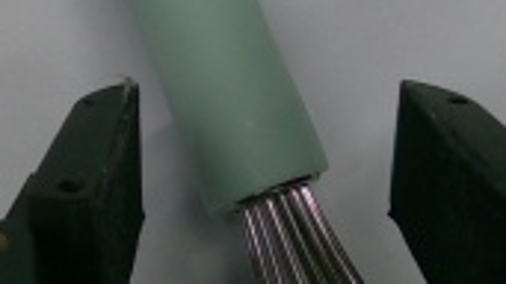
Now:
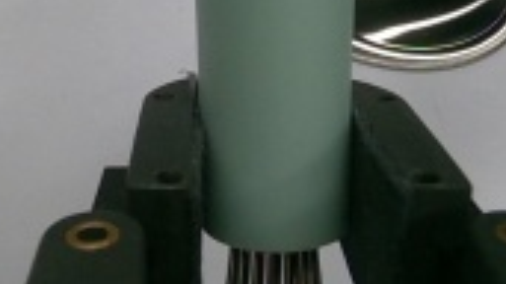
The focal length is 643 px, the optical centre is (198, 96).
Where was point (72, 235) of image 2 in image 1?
on the gripper
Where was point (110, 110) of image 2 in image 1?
out of view
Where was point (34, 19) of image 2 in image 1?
out of view
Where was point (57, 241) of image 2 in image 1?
on the gripper
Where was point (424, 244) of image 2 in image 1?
on the gripper
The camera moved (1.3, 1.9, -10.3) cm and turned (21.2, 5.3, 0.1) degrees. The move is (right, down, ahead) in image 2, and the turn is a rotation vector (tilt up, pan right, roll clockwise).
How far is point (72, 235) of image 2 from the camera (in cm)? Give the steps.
Match in image 1: it moves with the camera, so can't triangulate
Depth by eye ≈ 7.1 cm
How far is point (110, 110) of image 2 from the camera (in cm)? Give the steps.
Match in image 1: out of view, so can't triangulate
Depth by eye ≈ 23.9 cm
